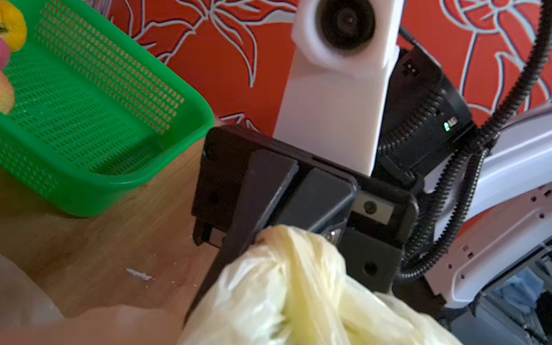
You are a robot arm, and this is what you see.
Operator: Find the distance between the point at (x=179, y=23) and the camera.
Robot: Approximately 29.9 inches.
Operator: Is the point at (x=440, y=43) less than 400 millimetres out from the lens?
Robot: No.
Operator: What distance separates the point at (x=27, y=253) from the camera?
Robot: Somewhere near 14.0 inches.
